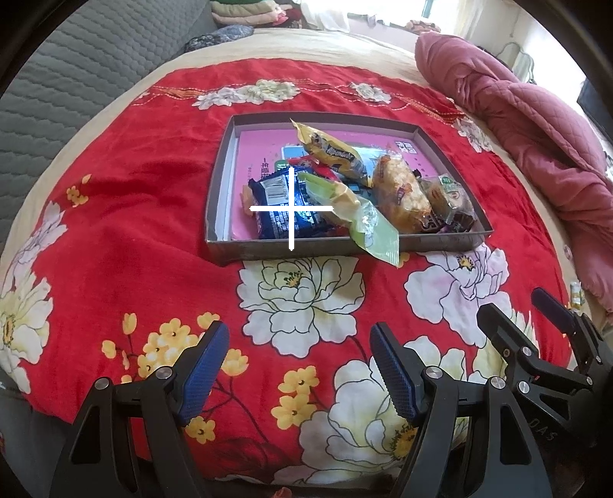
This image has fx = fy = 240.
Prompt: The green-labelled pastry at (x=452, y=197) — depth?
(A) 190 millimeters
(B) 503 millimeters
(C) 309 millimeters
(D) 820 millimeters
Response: (A)

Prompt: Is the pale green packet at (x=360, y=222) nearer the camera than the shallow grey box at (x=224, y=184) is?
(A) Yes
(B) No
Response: (A)

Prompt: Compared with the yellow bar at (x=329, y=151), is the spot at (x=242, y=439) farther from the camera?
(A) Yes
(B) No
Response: (B)

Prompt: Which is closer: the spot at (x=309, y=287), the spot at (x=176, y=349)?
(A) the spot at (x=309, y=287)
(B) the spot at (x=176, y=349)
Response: (B)

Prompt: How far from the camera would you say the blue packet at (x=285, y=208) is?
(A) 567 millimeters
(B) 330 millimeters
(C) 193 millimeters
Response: (C)

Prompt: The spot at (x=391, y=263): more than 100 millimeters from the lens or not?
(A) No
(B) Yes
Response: (B)

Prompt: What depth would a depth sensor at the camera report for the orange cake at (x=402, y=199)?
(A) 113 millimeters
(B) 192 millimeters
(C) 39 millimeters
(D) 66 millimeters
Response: (B)

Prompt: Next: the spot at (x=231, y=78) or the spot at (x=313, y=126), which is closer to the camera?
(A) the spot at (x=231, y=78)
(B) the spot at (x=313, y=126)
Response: (B)

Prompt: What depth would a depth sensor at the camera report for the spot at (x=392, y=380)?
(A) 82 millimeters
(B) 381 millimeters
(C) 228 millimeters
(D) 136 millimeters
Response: (A)

